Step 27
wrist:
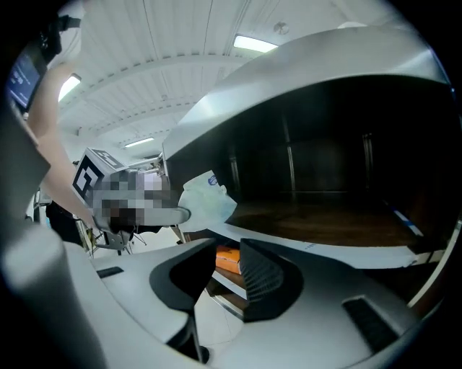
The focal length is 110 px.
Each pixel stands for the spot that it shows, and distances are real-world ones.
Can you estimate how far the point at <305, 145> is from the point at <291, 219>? ~34.1 cm.
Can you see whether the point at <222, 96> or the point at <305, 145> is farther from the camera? The point at <305, 145>.
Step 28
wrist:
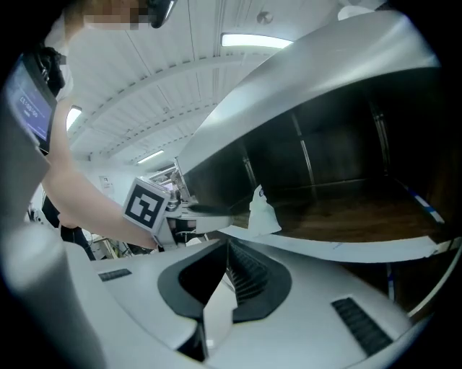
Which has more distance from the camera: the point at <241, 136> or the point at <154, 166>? The point at <154, 166>.
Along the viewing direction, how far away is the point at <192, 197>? ~45.0 cm.
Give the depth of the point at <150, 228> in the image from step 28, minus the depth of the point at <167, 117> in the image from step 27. -244.6 cm.
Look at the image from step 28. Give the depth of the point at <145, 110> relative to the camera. ~175.2 cm.
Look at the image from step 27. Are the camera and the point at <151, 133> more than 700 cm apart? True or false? False.
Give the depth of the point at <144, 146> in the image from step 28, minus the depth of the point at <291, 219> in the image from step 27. 268.0 cm.
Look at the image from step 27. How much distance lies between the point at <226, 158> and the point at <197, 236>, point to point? ~45.4 cm.
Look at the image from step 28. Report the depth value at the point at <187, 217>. ~17.1 cm.
